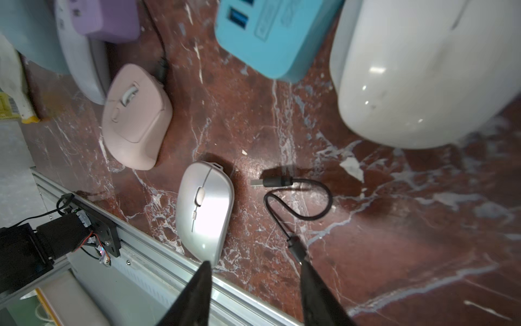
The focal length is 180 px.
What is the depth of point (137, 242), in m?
0.299
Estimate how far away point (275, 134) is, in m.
0.133
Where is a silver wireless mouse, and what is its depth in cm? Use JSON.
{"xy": [205, 209], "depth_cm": 15.8}
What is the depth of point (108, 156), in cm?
26.5
